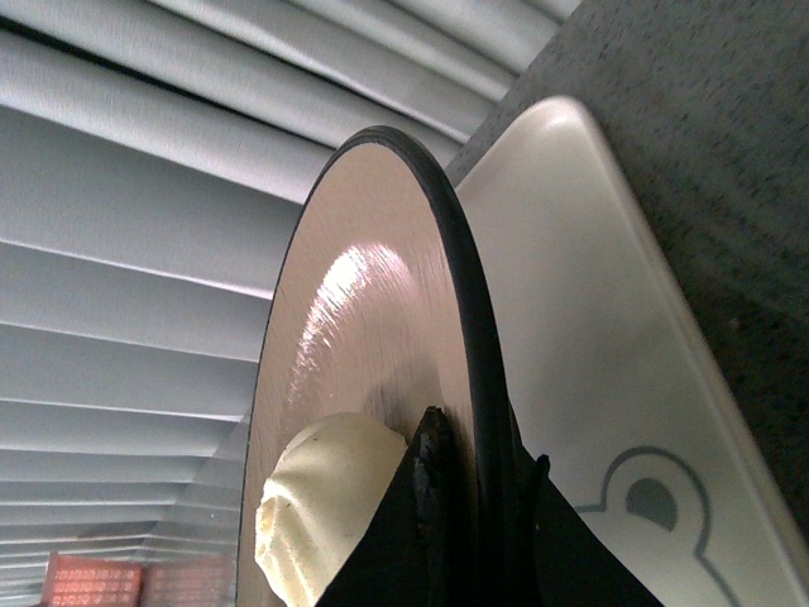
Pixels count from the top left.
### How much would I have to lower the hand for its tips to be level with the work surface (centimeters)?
8.8

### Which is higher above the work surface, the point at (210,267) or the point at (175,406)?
point at (210,267)

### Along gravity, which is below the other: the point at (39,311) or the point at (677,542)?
point at (677,542)

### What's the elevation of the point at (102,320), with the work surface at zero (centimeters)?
16.1

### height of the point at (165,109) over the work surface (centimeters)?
15.6

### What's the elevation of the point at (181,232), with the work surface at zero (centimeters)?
12.7

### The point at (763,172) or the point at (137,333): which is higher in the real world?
point at (137,333)

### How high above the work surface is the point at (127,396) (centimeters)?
11.8

